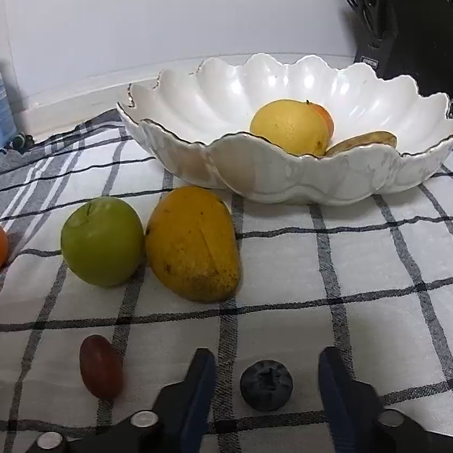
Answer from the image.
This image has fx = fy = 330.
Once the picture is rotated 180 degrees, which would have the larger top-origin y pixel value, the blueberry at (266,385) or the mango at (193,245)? the mango
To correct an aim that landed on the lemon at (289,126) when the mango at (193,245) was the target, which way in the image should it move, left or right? left
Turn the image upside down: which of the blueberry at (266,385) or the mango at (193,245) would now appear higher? the blueberry
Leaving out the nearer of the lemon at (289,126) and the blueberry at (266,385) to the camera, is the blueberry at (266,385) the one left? no
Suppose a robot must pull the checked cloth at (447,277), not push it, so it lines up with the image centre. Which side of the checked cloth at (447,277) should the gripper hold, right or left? left
